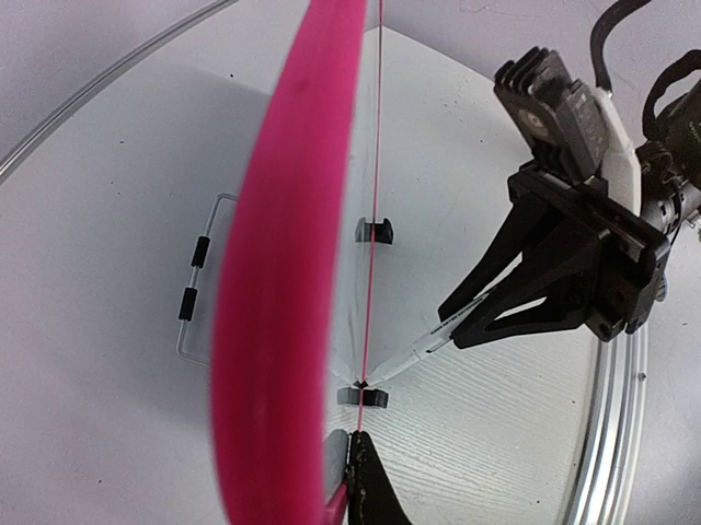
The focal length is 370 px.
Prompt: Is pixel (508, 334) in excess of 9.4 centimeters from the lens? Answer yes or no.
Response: Yes

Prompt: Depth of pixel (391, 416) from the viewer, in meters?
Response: About 0.288 meters

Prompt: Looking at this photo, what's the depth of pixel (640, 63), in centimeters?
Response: About 44.0 centimeters

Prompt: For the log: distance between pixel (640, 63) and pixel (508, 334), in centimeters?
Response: About 63.1 centimeters

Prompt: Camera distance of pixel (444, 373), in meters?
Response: About 0.315 meters

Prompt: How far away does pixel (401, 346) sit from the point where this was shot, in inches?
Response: About 12.5 inches

